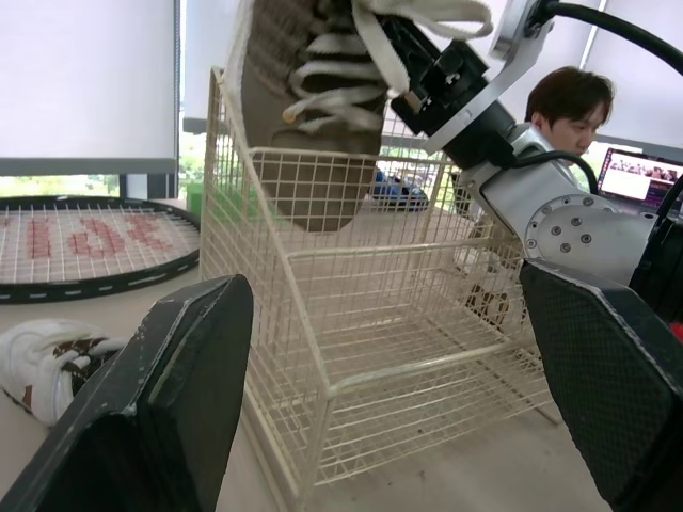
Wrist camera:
Prompt: How far off is the basket at (374, 353) from whoever took this picture?
A. 82.9 cm
B. 38.5 cm
Response: B. 38.5 cm

Prompt: In this picture, how far from the camera is the surface at (577, 433)?
A. 28.6 cm
B. 14.8 cm
C. 4.0 cm
D. 7.7 cm
Response: D. 7.7 cm

Prompt: Looking at this photo, what's the depth of the surface at (472, 106)?
A. 5.4 cm
B. 11.3 cm
C. 23.3 cm
Response: C. 23.3 cm

Prompt: I need to know which is nearer the camera, the surface at (568, 303) or the surface at (24, 360).
A. the surface at (568, 303)
B. the surface at (24, 360)
Response: A. the surface at (568, 303)

Prompt: What's the z-distance of the surface at (41, 146) from the camera?
A. 63.7 cm
B. 230.5 cm
C. 33.5 cm
D. 121.2 cm
Response: A. 63.7 cm

Prompt: Tell me the distance between the camera and the surface at (557, 101).
A. 158.2 cm
B. 235.7 cm
C. 106.2 cm
D. 71.3 cm
Response: C. 106.2 cm

